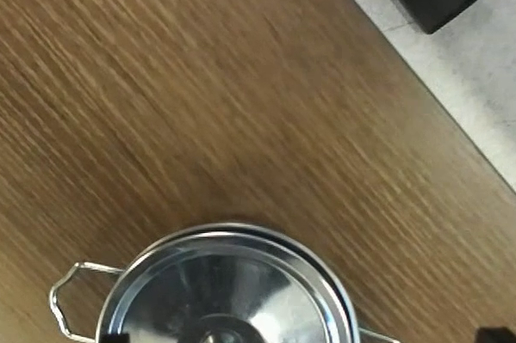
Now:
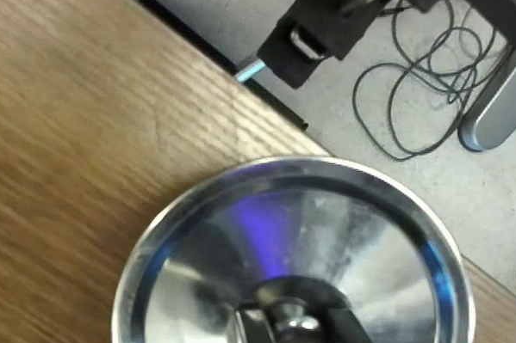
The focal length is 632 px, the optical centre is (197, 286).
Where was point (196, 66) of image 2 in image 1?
out of view
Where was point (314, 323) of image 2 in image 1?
moved
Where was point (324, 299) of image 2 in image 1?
moved
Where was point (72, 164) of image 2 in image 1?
out of view
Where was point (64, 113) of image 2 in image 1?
out of view
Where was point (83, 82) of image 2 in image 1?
out of view
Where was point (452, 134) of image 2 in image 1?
out of view
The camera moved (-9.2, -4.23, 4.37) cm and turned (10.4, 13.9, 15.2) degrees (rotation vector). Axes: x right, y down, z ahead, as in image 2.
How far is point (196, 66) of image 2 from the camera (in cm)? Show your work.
In image 1: out of view, so can't triangulate
Estimated depth ≈ 17.9 cm
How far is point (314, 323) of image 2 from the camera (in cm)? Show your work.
In image 1: it moved, so can't triangulate
Estimated depth ≈ 16.7 cm
